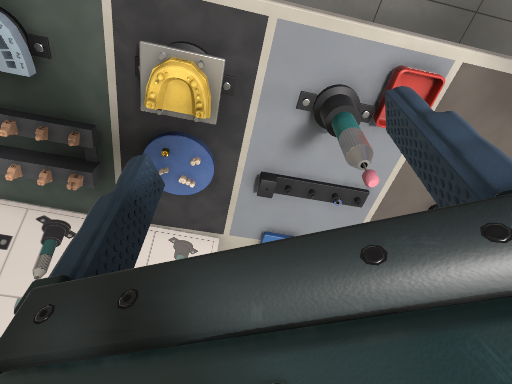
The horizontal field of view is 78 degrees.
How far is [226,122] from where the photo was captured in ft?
1.42

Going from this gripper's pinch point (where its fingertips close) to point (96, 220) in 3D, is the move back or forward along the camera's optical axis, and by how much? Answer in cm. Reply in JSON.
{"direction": "back", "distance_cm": 3.2}

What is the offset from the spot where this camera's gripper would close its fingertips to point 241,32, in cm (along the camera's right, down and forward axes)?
(-2.0, -15.8, 21.2)

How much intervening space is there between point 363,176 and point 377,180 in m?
0.01

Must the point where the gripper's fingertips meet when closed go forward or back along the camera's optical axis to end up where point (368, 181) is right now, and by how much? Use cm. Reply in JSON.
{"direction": "forward", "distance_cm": 13.3}

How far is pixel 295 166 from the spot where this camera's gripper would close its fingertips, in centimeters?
32.9

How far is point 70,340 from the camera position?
2.47 inches

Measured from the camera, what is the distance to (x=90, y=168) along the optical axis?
45.3 cm

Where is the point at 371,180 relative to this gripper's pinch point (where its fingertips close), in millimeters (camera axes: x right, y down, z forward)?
(99, 13, 132)

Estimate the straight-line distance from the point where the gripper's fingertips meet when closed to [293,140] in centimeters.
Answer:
30.5

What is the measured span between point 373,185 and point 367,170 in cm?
1.5

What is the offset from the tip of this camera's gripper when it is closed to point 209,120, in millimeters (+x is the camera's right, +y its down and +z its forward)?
(-61, -64, 240)

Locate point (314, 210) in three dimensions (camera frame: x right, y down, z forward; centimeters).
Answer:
(9.7, 3.1, 52.9)

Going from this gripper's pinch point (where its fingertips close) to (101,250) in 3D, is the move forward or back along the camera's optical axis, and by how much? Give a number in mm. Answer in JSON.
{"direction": "back", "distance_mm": 43}

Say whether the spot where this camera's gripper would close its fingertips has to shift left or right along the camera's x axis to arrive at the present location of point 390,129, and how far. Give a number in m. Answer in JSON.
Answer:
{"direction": "right", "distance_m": 0.054}

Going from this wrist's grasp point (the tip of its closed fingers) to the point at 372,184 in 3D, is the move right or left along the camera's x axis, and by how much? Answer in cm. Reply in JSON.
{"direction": "right", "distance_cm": 10.1}

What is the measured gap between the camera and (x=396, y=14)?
107.7cm

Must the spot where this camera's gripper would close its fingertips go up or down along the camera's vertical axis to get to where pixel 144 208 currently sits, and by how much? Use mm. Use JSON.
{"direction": "down", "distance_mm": 31}

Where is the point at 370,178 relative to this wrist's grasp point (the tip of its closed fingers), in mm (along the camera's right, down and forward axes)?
(98, 12, 132)
